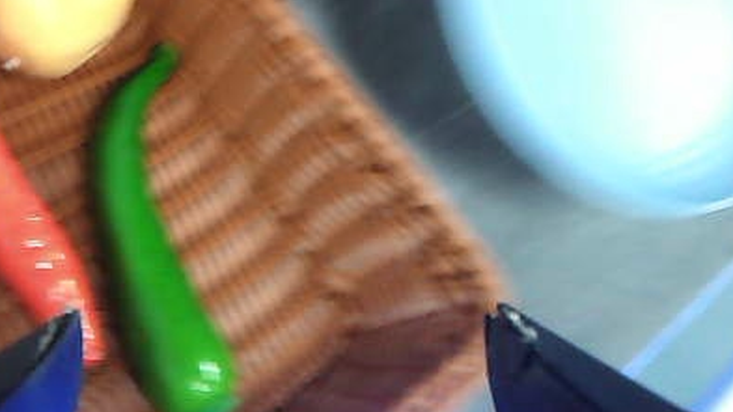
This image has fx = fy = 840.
Query: Find any pepper. Give the pixel, then the depth in inches.
Result: (153, 258), 11.8 inches
Query: Give a pixel on a wicker basket, and its distance along the optical axis in inches.
Result: (293, 116), 13.5 inches
